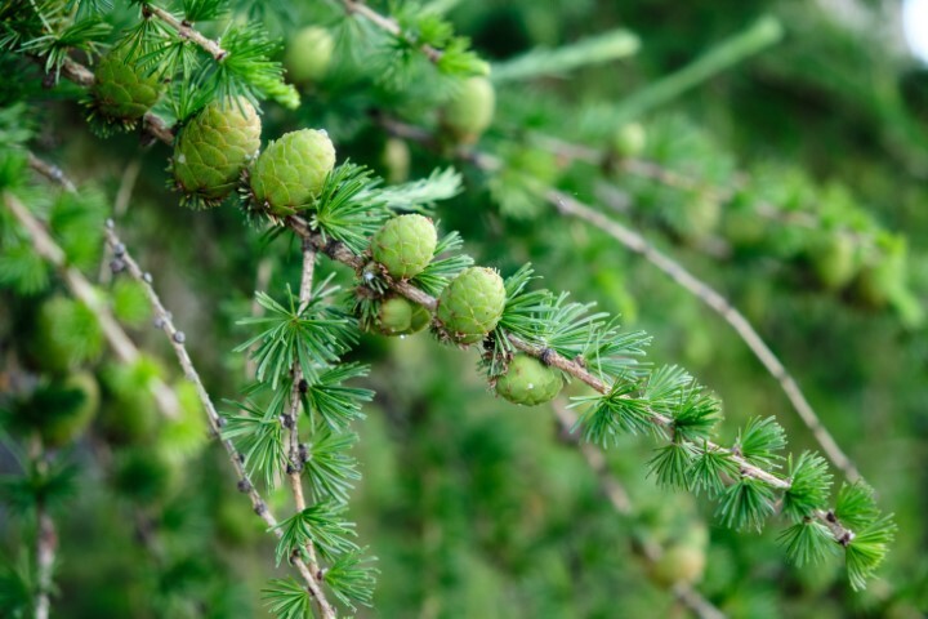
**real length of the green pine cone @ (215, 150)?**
Around 0.03 meters long.

